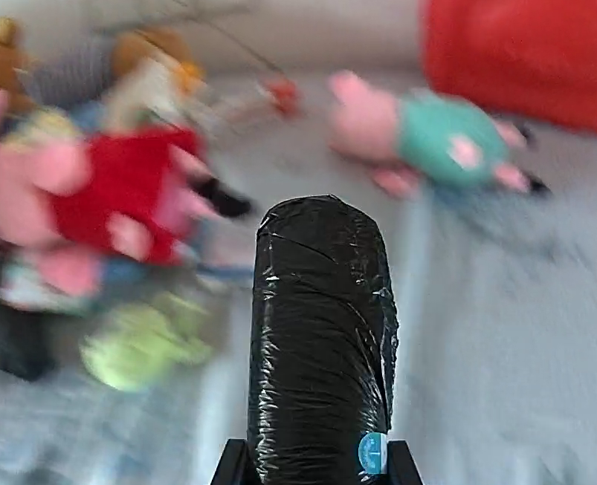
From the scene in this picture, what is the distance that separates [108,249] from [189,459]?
0.527 ft

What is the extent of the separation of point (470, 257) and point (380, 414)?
0.329 m

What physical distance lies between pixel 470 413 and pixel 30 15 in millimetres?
834

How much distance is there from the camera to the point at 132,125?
421mm

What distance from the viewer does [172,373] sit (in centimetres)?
33.3

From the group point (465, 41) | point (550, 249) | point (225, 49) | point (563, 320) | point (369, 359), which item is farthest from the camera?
point (225, 49)

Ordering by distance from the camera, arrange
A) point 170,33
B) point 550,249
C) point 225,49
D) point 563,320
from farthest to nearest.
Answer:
point 225,49
point 170,33
point 550,249
point 563,320

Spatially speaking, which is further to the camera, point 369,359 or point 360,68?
point 360,68

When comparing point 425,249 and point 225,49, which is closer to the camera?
point 425,249

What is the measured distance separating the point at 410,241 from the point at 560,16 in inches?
13.35

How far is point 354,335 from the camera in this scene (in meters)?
0.105

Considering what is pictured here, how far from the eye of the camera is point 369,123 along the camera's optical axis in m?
0.449

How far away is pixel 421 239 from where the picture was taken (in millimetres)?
411

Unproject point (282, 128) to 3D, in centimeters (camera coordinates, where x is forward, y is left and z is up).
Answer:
(55.5, 2.1, 14.2)

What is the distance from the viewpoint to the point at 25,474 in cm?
27.8

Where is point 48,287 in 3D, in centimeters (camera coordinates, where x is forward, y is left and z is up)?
(34.5, 21.0, -2.9)

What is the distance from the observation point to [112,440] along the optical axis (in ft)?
0.974

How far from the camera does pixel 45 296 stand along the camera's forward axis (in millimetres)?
345

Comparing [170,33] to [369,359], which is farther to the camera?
[170,33]

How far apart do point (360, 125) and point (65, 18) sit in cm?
54.0

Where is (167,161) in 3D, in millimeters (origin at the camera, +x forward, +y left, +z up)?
(312, 91, 59)

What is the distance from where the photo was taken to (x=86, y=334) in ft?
1.198

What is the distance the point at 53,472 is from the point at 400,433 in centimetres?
26.2
